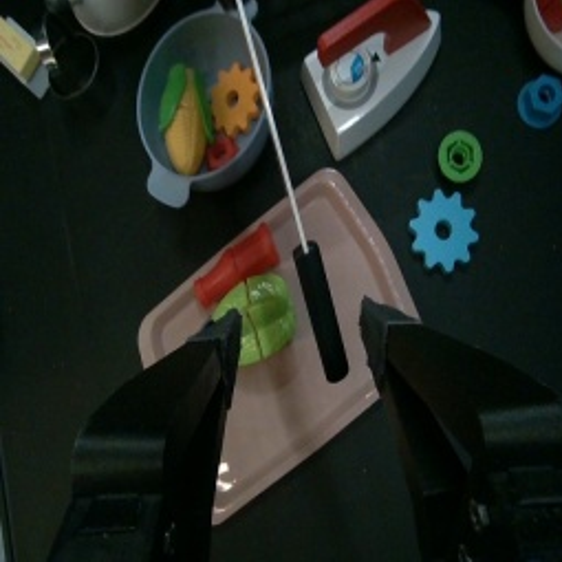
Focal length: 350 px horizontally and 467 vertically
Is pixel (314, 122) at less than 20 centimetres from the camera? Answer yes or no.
No
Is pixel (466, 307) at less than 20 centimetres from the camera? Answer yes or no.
No
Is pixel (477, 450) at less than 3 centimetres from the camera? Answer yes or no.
No
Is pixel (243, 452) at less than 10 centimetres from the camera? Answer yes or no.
No
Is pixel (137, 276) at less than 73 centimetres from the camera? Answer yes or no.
Yes
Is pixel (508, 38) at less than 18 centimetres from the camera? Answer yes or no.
No
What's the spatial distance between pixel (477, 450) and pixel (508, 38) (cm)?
34.6 centimetres
